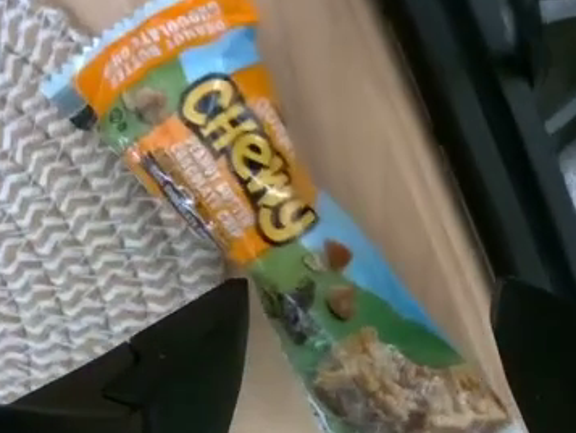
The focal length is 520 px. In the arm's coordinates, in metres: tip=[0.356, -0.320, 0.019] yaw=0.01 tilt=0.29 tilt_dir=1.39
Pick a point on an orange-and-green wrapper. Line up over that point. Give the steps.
Orange-and-green wrapper: at (271, 238)
Where the gripper would land: (337, 269)
Offset right in the image ≈ -0.017 m
Offset up in the image ≈ 0.012 m
Image right, in the arm's axes = (cos(yaw), sin(yaw)) = (cos(0.01), sin(0.01)) = (1.000, 0.010)
Image up, in the arm's axes = (-sin(yaw), cos(yaw)) = (-0.010, 1.000)
Move = offset right × image right + offset up × image up = -0.017 × (1.000, 0.010) + 0.012 × (-0.010, 1.000) = (-0.017, 0.012) m
Target = tip + move = (0.356, -0.320) + (-0.017, 0.012) = (0.339, -0.308) m
Distance to move = √((-0.017)² + 0.012²) = 0.021 m
Lined up before moving (within 0.02 m)? 0.021 ≥ 0.02, so no
